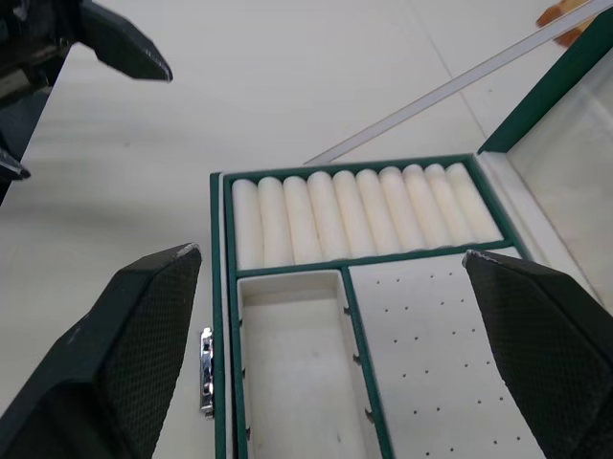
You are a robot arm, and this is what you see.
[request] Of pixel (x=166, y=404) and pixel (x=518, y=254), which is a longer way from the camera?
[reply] Pixel (x=518, y=254)
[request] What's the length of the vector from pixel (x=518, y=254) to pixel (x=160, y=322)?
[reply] ~188 mm
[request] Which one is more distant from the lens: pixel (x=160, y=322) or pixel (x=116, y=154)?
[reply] Pixel (x=116, y=154)
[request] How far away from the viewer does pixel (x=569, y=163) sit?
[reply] ~206 mm
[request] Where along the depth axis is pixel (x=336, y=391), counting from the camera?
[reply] ~172 mm
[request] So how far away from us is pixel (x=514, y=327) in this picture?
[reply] ~78 mm
